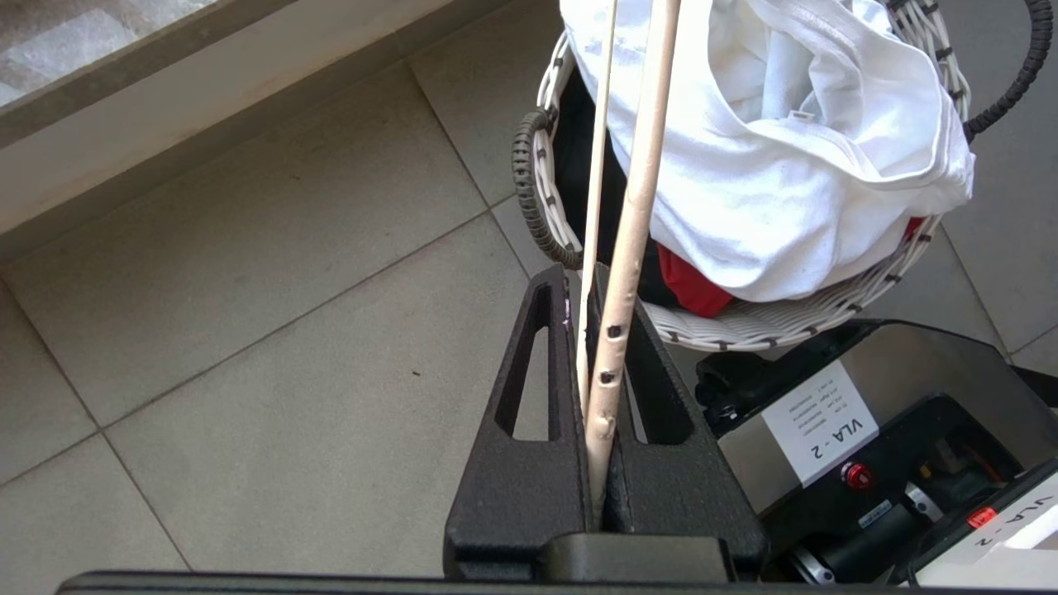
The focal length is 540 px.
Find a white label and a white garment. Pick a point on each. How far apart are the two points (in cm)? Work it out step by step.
White label: pixel (821, 422), depth ≈ 57.2 cm
White garment: pixel (817, 154), depth ≈ 37.9 cm
Difference across the image ≈ 25.7 cm
Depth difference = 57.2 - 37.9 = 19.3 cm
Distance = √(difference across the image² + depth difference²) = √(25.7² + 19.3²) = 32.1 cm
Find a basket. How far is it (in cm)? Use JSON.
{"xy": [755, 327], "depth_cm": 49.4}
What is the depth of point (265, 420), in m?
0.765
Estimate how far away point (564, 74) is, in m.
0.456
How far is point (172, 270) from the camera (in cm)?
74.8
